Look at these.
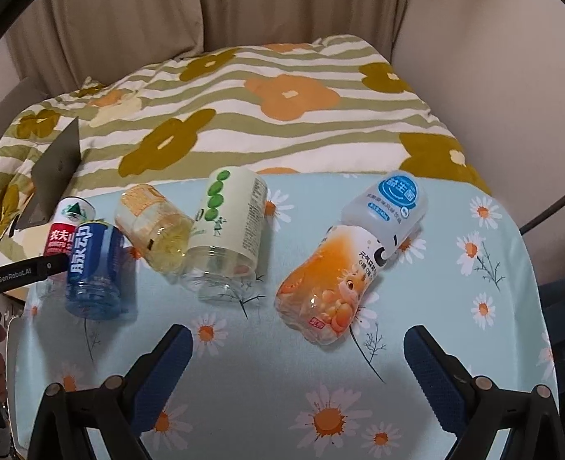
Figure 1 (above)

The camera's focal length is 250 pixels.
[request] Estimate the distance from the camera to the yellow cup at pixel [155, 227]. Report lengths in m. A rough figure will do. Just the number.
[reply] 0.20
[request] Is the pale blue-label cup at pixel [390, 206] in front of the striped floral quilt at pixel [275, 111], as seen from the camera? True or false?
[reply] True
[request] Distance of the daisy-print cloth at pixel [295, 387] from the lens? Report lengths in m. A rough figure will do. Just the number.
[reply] 0.18
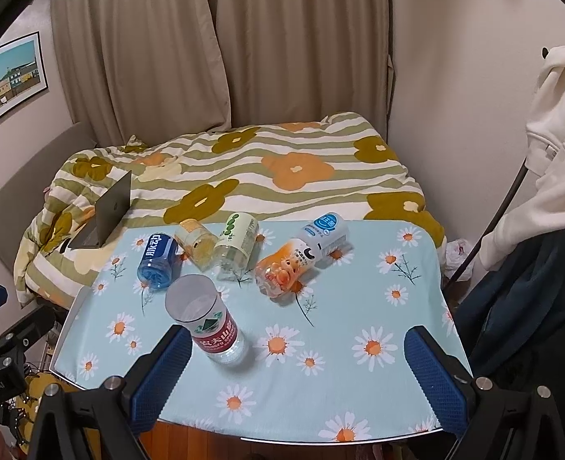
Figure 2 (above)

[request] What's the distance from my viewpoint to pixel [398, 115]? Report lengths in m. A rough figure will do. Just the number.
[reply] 1.25
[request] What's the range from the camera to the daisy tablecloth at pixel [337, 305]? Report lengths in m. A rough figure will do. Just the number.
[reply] 0.37
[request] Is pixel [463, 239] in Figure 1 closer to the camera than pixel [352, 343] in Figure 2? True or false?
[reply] True
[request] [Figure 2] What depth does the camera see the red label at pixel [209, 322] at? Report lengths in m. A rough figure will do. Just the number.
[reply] 0.25
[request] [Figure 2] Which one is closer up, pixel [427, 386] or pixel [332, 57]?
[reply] pixel [427, 386]
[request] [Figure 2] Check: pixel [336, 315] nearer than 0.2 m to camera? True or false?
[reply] False
